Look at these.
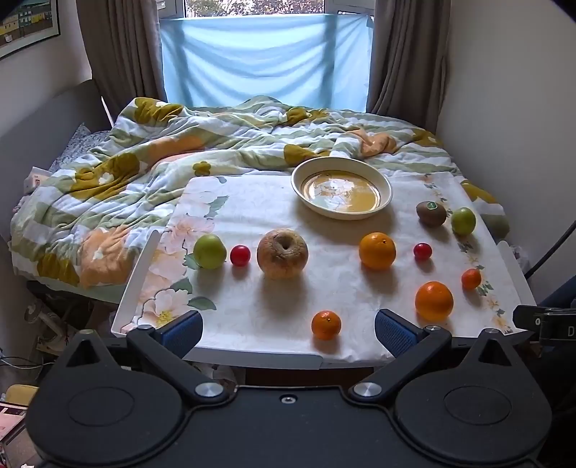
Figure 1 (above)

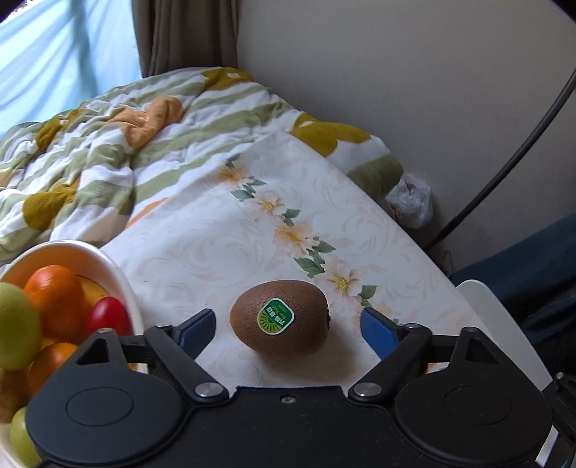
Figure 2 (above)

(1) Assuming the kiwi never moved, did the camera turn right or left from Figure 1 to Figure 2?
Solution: Right
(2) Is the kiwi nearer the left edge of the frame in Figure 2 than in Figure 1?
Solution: Yes
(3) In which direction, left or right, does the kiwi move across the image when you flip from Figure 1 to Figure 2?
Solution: Left
